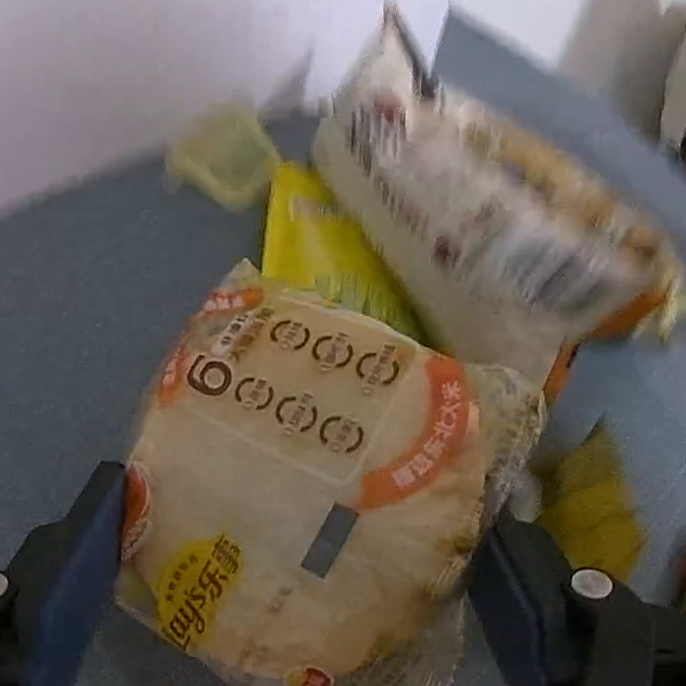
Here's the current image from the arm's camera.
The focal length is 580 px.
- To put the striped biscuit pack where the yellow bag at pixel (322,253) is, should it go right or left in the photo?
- left
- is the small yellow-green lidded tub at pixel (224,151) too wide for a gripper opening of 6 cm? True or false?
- false
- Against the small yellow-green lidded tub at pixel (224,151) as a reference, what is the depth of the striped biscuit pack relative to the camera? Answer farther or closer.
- closer
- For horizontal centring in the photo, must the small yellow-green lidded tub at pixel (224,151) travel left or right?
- right
